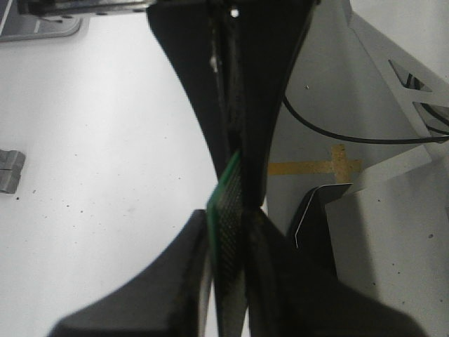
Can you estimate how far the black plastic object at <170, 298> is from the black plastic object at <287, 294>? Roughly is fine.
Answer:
2 centimetres
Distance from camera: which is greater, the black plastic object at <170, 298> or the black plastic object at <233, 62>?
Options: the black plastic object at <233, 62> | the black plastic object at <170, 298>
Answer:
the black plastic object at <233, 62>
